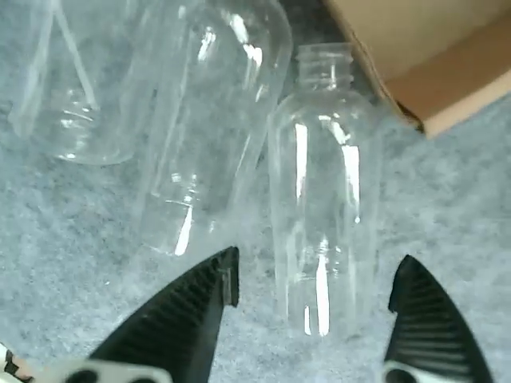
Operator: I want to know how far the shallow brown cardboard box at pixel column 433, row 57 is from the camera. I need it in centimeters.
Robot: 14.1 centimeters.
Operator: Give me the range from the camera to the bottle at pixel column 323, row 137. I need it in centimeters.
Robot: 15.6 centimeters.
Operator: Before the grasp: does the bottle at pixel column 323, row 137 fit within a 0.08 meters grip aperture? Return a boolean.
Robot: True
